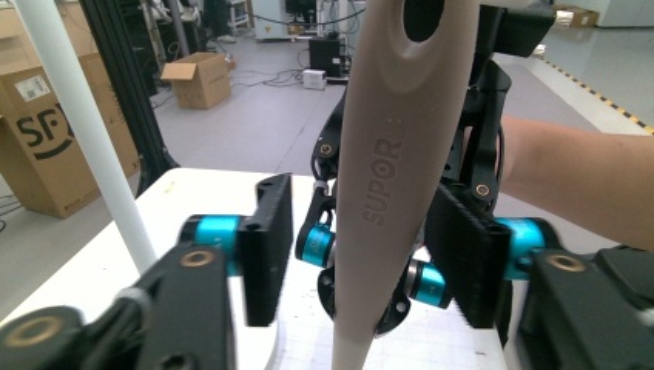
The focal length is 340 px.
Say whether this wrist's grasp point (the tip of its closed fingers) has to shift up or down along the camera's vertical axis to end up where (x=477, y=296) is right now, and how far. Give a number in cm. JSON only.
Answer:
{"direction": "down", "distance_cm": 1.7}

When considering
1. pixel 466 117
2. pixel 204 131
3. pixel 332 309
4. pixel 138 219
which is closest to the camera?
pixel 332 309

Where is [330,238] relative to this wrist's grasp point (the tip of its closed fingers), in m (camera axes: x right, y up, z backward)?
(-0.008, -0.014, -0.020)

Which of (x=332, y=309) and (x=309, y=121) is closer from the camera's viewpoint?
(x=332, y=309)

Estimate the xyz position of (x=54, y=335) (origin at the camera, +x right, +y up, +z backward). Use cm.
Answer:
(-4.0, -2.2, -4.9)

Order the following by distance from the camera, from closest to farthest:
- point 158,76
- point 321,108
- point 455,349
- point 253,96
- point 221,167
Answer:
point 455,349, point 221,167, point 321,108, point 253,96, point 158,76

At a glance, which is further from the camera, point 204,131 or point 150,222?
point 204,131

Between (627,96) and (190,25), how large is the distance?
153.43 inches

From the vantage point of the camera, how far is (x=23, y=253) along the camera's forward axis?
1.387 meters

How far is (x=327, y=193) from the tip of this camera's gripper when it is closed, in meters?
0.037

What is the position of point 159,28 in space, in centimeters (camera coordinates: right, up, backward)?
(-168.8, 157.6, -334.4)

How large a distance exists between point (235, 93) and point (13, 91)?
186.1 centimetres

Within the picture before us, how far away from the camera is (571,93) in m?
2.766

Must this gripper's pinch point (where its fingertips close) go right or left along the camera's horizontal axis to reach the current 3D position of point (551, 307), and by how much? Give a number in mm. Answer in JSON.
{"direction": "right", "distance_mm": 29}

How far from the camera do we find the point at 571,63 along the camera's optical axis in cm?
334.4

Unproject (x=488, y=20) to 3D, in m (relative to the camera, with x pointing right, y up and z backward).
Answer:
(0.059, 0.061, -0.122)

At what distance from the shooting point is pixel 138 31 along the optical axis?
10.374 feet

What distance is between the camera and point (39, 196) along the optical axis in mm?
1540

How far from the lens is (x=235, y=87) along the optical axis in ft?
10.518

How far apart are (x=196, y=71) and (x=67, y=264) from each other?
2.375 meters

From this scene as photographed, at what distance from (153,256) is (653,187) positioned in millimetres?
390

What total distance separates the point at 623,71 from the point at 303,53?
3212mm

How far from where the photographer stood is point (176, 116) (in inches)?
102.95

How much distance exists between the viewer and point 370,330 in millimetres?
128

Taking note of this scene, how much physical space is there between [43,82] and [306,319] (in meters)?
1.639

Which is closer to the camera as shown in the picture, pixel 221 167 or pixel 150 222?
pixel 150 222

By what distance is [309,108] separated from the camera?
2.684 meters
